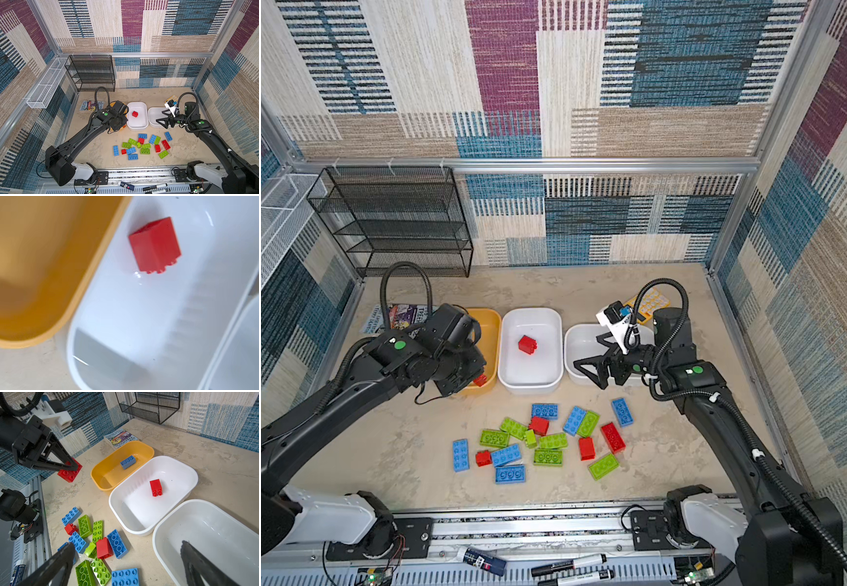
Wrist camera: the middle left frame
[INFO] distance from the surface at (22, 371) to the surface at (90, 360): 2.8 in
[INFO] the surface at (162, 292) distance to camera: 13.1 in
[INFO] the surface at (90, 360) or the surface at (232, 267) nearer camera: The surface at (90, 360)
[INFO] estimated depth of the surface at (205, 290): 13.5 in
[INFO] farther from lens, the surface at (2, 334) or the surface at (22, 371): The surface at (22, 371)
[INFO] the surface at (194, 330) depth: 12.7 in
